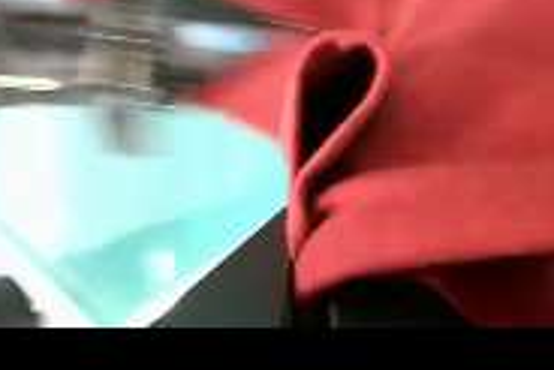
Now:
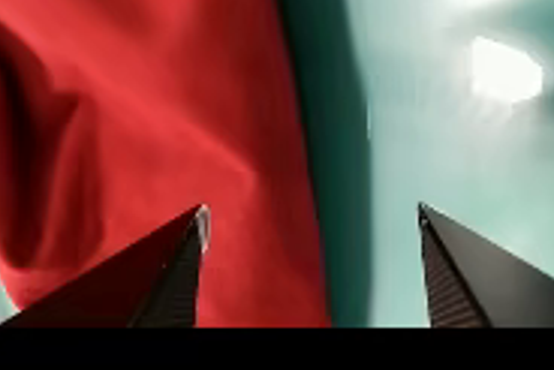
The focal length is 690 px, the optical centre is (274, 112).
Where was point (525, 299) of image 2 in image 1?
on the gripper
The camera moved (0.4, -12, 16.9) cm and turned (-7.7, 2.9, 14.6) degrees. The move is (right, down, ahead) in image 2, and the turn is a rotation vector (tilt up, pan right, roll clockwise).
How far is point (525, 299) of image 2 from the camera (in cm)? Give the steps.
In image 1: it moves with the camera, so can't triangulate
Estimated depth ~ 11.4 cm
